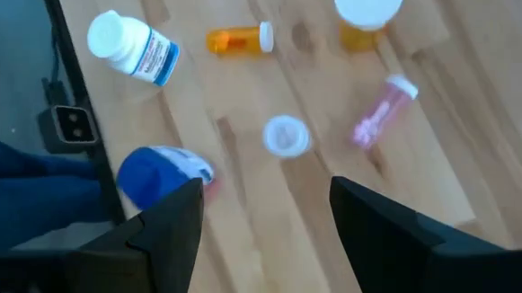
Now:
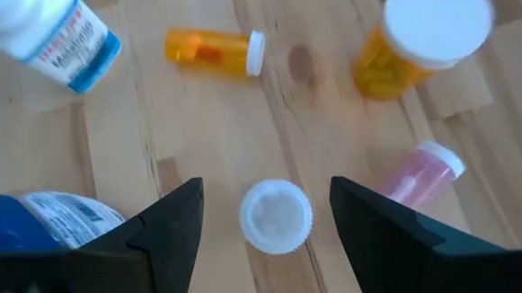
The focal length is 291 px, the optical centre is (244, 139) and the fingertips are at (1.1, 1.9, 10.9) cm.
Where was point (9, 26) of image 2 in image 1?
[123, 56]
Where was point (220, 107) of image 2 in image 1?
[249, 77]
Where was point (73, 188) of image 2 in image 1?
[168, 142]
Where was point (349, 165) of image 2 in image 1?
[343, 101]
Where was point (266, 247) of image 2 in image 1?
[281, 154]
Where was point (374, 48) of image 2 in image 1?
[340, 20]
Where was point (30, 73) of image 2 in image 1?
[132, 79]
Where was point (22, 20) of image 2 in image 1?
[128, 51]
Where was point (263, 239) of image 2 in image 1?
[279, 149]
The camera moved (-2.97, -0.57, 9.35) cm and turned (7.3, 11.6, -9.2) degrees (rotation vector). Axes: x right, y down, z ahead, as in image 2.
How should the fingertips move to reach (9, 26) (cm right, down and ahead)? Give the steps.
In image 1: (123, 56)
Lens distortion: small
With the camera's turn undone = (123, 56) rotated by (-7.3, -11.6, 9.2) degrees = (66, 64)
Disparity in x = 66 - 9 = 57 px
Pixels from centre = 66 - 244 = -178 px
Depth = (focal length * move right - pixels from centre * move ahead) / disparity = (291 * (-2.97) - (-178) * 9.35) / 57 = (-864.27 - (-1664.3)) / 57 = 800.03 / 57 = 14.0 cm
Right of the camera ~ -11.5 cm
Down from the camera ~ -5.5 cm
From the fingertips = (right, down, depth) - fingertips = (-11.5, -5.5, 14.0) - (1.1, 1.9, 10.9) = (-12.6, -7.4, 3.1) cm
Between the fingers? no
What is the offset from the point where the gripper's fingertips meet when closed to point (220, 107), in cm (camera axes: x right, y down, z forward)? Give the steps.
In image 1: (249, 77)
Lens distortion: small
With the camera's turn undone = (249, 77) rotated by (-7.3, -11.6, 9.2) degrees = (197, 111)
Disparity in x = 197 - 220 = -23 px
Pixels from centre = 197 - 244 = -47 px
Depth = (focal length * move right - pixels from centre * move ahead) / disparity = (291 * (-2.97) - (-47) * 9.35) / (-23) = (-864.27 - (-439.45)) / (-23) = -424.82 / (-23) = 18.5 cm
Right of the camera = (x - centre x) * depth / focal length = (220 - 244) * 18.5 / 291 = -1.5 cm
Down from the camera = (y - centre y) * depth / focal length = (107 - 139) * 18.5 / 291 = -2.0 cm
From the fingertips = (right, down, depth) - fingertips = (-1.5, -2.0, 18.5) - (1.1, 1.9, 10.9) = (-2.6, -3.9, 7.6) cm
Between the fingers? no
